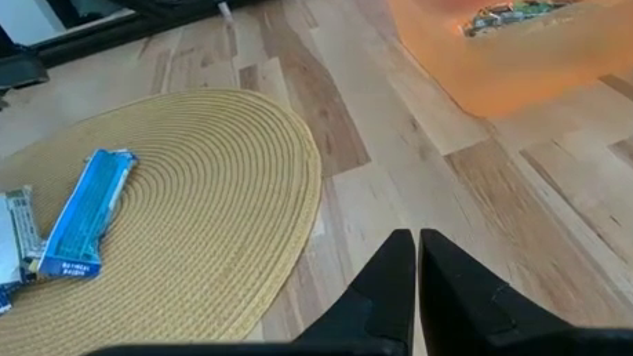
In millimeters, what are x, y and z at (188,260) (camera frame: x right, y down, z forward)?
(-76, 49, 288)

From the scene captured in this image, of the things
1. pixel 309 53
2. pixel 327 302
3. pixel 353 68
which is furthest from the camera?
pixel 309 53

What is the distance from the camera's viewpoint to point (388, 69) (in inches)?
15.73

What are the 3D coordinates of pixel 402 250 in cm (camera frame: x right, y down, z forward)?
(1.7, 1.5, 9.1)

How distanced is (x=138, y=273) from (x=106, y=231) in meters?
0.063

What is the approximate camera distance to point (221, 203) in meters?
0.322

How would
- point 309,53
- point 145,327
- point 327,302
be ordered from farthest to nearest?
point 309,53 → point 145,327 → point 327,302

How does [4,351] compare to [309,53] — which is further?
[309,53]

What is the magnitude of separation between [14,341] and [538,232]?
29.5 centimetres

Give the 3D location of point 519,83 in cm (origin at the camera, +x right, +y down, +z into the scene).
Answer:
(13.6, -6.4, 29.0)

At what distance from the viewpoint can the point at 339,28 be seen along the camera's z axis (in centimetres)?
50.6

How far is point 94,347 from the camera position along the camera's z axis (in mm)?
258

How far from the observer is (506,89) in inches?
11.49

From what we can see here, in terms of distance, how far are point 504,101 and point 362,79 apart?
13.9 centimetres

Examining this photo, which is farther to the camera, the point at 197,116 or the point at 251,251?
the point at 197,116

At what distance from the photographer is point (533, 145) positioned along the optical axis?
270 mm

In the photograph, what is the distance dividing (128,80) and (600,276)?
1.730 ft

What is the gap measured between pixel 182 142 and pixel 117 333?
0.182 meters

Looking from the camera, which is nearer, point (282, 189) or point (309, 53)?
point (282, 189)

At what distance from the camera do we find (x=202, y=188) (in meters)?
0.342

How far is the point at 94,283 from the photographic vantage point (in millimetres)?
299

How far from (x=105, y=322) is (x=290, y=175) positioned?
13.7cm

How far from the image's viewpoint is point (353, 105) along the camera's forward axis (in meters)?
0.369
